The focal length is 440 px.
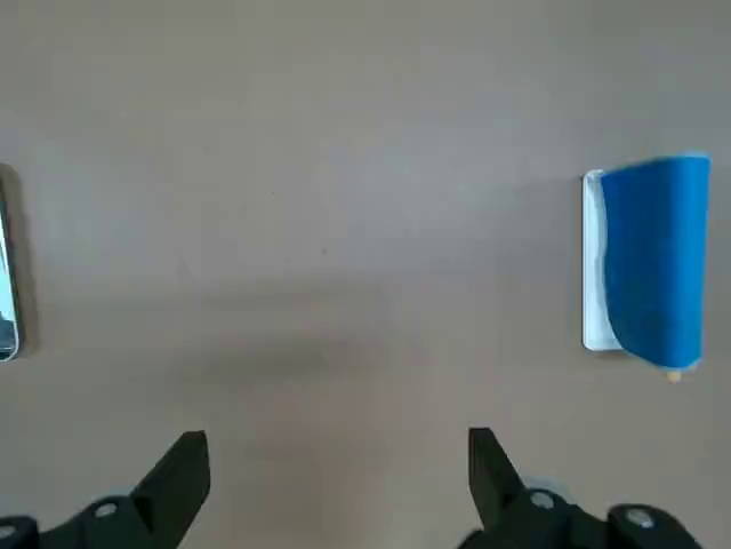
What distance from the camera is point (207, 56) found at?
0.565 meters

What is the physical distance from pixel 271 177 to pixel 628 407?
58.4 centimetres

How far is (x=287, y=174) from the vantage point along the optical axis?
581 millimetres

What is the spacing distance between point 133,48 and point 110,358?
1.356 feet

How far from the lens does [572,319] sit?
0.600 m

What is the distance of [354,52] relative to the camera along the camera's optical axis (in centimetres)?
56.3

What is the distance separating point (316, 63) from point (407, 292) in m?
0.319

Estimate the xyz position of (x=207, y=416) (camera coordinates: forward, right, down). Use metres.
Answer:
(0.618, -0.224, 0.197)

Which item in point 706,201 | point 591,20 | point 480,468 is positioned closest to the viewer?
point 480,468

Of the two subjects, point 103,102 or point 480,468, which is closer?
point 480,468

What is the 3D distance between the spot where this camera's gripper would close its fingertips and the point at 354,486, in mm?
532

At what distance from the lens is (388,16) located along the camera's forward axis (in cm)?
55.8

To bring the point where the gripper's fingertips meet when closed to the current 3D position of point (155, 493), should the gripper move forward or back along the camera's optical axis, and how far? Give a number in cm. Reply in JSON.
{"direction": "back", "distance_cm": 4.9}

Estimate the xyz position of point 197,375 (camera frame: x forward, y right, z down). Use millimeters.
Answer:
(612, -236, 138)

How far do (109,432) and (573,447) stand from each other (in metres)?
0.658

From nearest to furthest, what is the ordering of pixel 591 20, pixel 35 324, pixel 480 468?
pixel 480 468
pixel 591 20
pixel 35 324

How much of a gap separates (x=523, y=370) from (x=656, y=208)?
0.260 metres

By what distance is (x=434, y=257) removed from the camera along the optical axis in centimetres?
59.1

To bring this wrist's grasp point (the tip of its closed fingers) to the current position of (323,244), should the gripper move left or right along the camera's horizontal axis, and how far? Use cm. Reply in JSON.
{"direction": "left", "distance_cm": 4.9}

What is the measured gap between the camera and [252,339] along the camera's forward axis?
1.986ft

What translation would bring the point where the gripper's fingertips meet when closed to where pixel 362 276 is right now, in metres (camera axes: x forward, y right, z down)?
(0.439, 0.003, -0.055)

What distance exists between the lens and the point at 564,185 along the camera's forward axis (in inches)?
22.85

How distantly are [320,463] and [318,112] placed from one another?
18.90 inches

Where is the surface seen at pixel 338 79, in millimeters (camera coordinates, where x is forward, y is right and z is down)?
(567, -36, -253)

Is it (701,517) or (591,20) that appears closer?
(591,20)

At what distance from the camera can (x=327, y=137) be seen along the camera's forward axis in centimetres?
57.5
